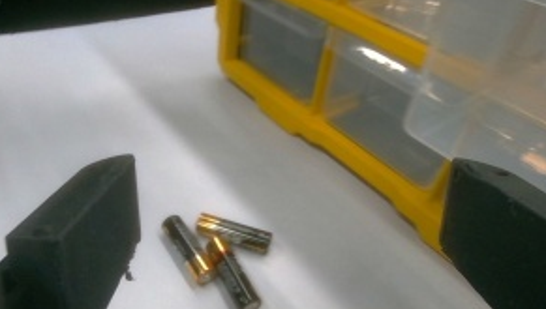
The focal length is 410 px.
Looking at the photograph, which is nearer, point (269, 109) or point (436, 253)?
point (436, 253)

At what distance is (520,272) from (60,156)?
309mm

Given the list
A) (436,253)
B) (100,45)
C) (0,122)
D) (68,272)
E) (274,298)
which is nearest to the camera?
(68,272)

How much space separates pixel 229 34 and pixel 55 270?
36.9 cm

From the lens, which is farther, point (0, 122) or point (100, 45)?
point (100, 45)

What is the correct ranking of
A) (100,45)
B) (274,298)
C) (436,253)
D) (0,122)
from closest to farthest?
(274,298) < (436,253) < (0,122) < (100,45)

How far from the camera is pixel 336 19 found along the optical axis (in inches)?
11.64

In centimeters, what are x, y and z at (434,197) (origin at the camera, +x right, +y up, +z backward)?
(11.0, -2.9, -28.5)

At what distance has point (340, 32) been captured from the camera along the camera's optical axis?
297 millimetres

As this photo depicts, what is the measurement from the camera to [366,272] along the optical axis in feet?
0.86

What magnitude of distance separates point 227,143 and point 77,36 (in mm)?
259

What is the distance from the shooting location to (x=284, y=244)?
270 mm

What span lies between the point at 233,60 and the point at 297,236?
21.4 centimetres

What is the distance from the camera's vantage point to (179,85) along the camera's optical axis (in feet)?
1.35

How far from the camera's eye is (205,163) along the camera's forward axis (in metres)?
0.32

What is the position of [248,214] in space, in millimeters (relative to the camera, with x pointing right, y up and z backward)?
(-17, -42, -286)

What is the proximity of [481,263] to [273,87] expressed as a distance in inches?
12.32

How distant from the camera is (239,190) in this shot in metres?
0.30

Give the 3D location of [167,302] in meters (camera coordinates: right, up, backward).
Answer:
(-0.058, -0.082, -0.224)

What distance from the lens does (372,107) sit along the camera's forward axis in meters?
0.31

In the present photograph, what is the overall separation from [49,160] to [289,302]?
0.674 ft

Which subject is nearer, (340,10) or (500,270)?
(500,270)

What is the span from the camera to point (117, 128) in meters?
0.34
